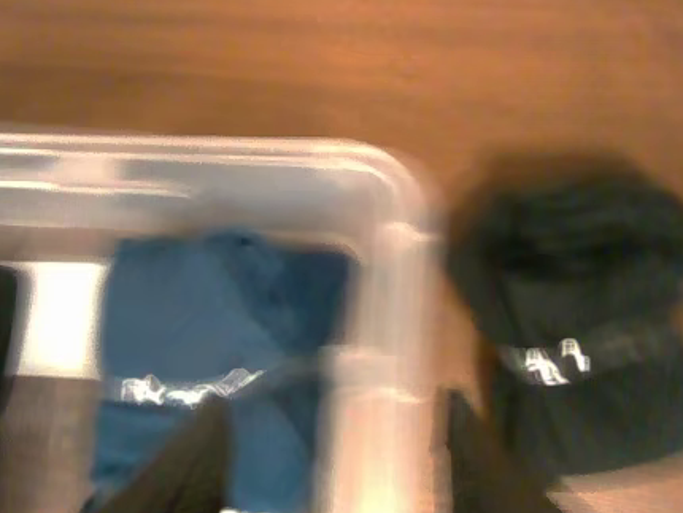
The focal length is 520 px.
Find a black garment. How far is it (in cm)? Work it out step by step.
Location: (580, 250)
Endpoints: (568, 179), (631, 465)
Apparent size = sqrt((631 - 568)^2 + (465 - 179)^2) = 293 px
True size: about 15.7 cm
Distance = focal length * true size / apparent size = 520 * 15.7 / 293 = 27.9 cm
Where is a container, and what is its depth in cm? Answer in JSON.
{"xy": [26, 200], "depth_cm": 33.3}
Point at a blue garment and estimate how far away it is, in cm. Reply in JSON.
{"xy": [224, 304], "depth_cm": 23.4}
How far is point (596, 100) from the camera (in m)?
0.319
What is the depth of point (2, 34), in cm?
35.9
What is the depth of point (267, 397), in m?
0.237
